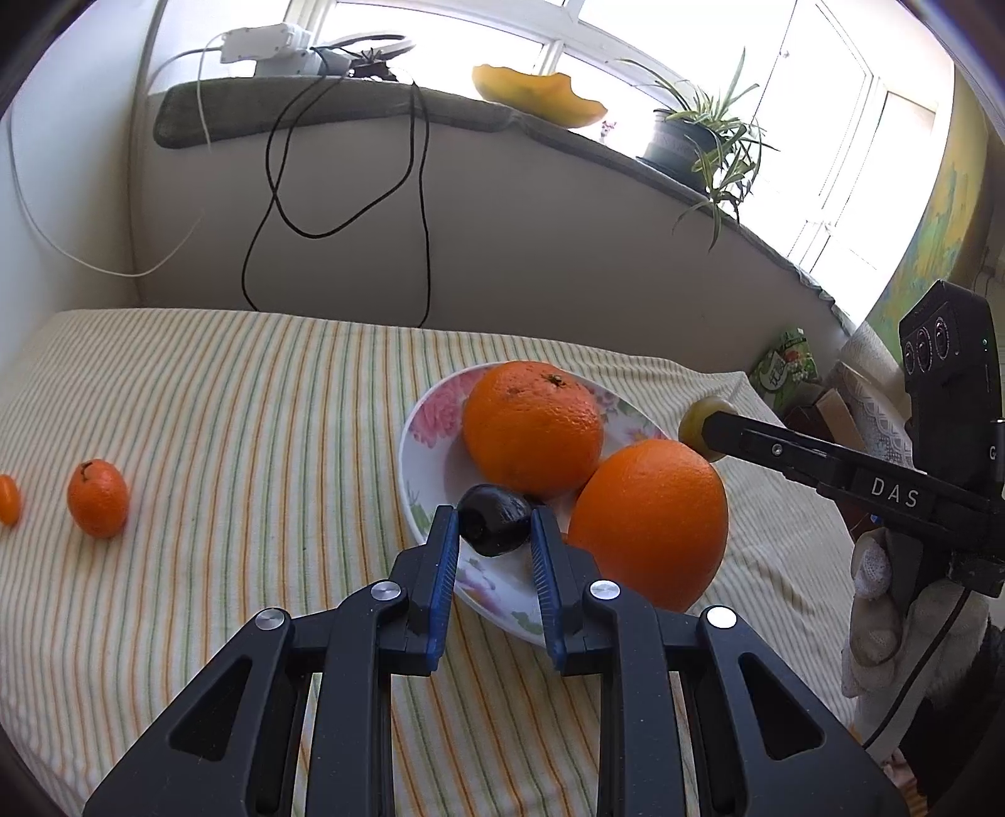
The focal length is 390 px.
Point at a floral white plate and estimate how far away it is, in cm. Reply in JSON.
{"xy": [434, 409], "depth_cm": 19.6}
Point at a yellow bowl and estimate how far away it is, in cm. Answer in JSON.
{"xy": [539, 97], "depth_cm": 32.5}
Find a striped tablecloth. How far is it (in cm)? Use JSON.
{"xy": [250, 409], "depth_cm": 19.1}
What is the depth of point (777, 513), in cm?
27.4
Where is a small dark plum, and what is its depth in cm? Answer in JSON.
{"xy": [494, 528], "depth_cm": 11.3}
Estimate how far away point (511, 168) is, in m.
0.38
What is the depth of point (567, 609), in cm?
7.2
